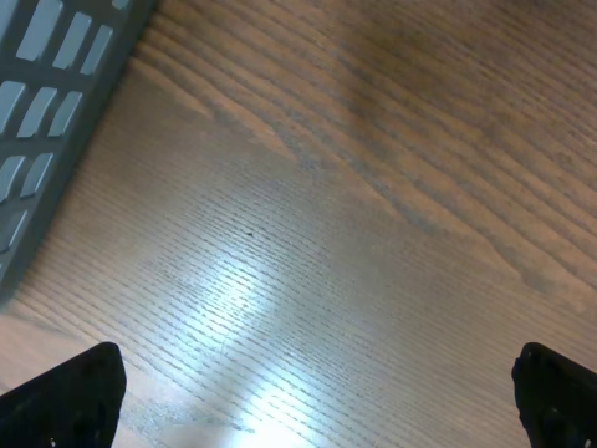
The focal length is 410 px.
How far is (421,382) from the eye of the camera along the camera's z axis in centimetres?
27.2

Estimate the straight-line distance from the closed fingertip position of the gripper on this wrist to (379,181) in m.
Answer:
0.176

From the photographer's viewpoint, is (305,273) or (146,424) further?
(146,424)

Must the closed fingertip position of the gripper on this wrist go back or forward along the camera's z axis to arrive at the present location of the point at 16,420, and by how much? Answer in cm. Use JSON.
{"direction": "back", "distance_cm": 3.0}

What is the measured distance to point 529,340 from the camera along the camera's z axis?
0.849 feet

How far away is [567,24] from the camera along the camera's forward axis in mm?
226

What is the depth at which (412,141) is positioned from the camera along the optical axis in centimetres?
24.6

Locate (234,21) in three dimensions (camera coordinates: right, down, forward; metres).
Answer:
(-0.039, -0.123, 0.246)

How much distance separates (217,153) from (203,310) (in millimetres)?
107

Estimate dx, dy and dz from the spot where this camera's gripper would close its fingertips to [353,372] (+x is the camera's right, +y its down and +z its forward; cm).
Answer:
(3.5, 6.8, 18.1)

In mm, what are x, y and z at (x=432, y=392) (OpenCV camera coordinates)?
(92, 116, 272)

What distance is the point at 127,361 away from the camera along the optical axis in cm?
29.3

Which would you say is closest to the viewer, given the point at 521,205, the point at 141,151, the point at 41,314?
the point at 521,205

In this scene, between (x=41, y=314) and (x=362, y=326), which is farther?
(x=41, y=314)

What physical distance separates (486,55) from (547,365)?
209 millimetres

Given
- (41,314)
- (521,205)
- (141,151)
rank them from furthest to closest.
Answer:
(41,314) → (141,151) → (521,205)

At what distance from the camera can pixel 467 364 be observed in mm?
266

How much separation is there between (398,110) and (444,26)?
0.054 m

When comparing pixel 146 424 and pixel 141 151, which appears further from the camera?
pixel 146 424

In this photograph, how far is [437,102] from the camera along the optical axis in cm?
24.1

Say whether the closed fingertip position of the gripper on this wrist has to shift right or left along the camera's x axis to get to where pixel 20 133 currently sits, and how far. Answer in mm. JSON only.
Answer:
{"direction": "left", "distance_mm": 128}

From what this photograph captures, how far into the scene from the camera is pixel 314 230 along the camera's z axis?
0.262m

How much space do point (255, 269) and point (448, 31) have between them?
189mm

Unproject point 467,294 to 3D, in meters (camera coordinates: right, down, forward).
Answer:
(0.110, 0.046, 0.258)

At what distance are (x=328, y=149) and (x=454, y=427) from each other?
0.209 metres

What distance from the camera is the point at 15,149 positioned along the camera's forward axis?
0.190m

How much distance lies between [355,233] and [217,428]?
0.175 meters
